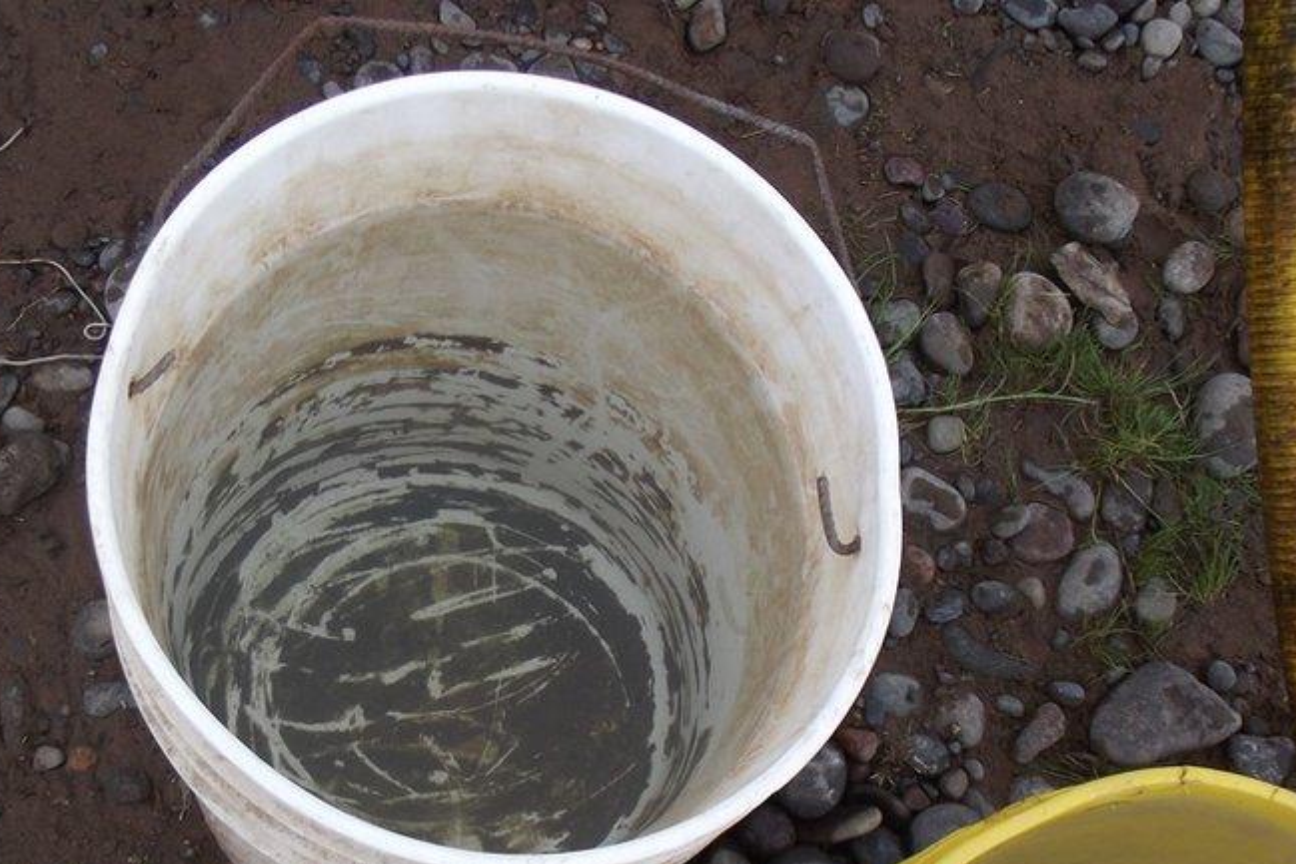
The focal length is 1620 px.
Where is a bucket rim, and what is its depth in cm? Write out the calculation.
Pixel: (290, 791)
Endpoints: (122, 300), (871, 659)
Size in the image = sqrt((871 - 122)^2 + (659 - 300)^2) = 831 px
Real size: about 27.3 cm
Depth = focal length * real size / size in the image = 1620 * 27.3 / 831 = 53.2 cm
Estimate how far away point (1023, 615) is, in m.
0.884
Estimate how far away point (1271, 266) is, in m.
0.831
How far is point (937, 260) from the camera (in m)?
0.921
